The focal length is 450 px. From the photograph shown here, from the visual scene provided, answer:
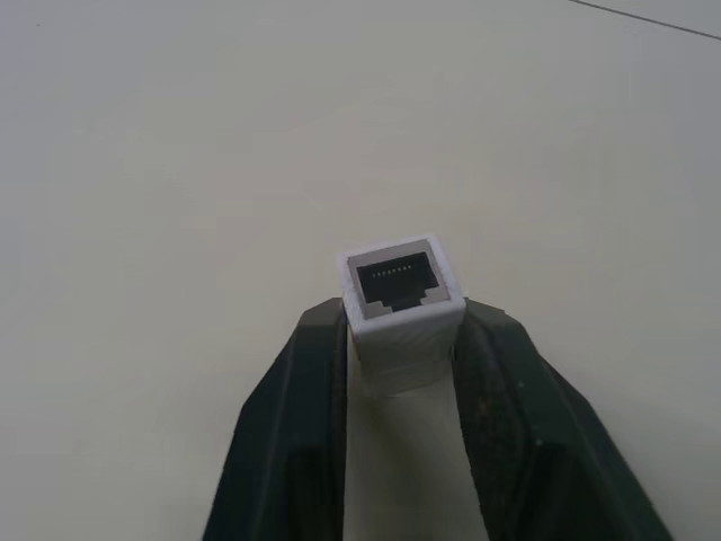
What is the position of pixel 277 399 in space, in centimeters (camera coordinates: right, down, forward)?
(-1.2, 1.9, 6.5)

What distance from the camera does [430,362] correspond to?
9.4cm

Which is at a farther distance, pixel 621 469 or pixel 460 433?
pixel 460 433

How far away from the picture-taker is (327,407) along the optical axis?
6.2 centimetres

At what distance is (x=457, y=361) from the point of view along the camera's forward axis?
89 millimetres

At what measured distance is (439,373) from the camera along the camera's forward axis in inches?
3.73

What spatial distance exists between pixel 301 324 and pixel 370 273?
1.6cm

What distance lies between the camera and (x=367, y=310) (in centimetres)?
8.1

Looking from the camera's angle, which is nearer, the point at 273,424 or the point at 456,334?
the point at 273,424

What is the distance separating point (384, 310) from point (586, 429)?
3.6 centimetres

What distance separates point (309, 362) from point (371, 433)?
0.031m

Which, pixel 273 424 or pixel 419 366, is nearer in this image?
pixel 273 424

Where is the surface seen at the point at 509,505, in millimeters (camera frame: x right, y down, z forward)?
(21, 33, 62)

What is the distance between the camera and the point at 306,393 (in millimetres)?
64

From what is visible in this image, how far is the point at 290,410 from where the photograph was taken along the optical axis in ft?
0.203

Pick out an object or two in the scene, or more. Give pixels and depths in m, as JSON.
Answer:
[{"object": "white coupler", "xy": [403, 296], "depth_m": 0.082}]

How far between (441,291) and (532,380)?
0.076ft

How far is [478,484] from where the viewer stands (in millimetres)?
77
